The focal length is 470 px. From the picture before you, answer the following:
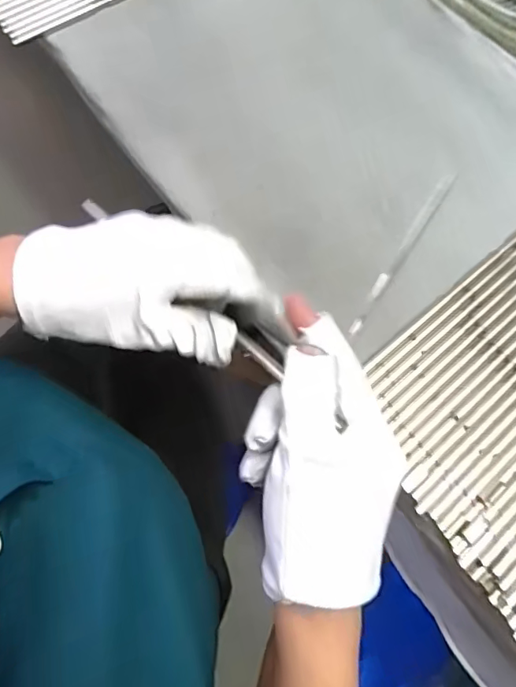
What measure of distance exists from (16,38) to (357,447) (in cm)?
43.0

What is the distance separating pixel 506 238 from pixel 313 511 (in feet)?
0.918

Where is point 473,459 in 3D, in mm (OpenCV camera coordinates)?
(148, 71, 353)

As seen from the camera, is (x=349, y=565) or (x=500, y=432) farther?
(x=500, y=432)

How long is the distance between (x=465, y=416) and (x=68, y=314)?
27.5 cm

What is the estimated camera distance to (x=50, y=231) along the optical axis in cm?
26.1

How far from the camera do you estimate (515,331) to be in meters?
0.364

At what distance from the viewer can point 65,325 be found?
0.249 metres

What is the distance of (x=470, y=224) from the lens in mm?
371

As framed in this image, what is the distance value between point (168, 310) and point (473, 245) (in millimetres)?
257

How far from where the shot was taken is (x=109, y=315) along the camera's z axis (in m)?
0.245

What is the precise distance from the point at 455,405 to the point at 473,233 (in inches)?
5.33

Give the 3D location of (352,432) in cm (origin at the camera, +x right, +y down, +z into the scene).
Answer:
(4.2, 3.4, 22.4)

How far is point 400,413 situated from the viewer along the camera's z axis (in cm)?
35.5

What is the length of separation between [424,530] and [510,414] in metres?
0.100

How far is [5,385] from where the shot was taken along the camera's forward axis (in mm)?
265

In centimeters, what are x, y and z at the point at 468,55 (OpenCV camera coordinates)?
(19.2, -26.4, 37.5)

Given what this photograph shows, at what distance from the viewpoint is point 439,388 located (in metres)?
0.358

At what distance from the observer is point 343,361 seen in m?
0.226

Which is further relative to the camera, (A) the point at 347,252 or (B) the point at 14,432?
(A) the point at 347,252
